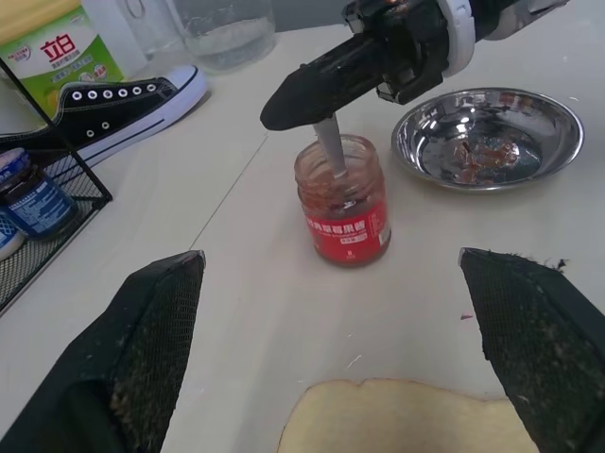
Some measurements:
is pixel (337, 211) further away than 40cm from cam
No
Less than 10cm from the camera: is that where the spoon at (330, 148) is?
No
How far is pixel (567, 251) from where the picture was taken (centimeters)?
23.6
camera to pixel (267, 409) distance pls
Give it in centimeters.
21.6
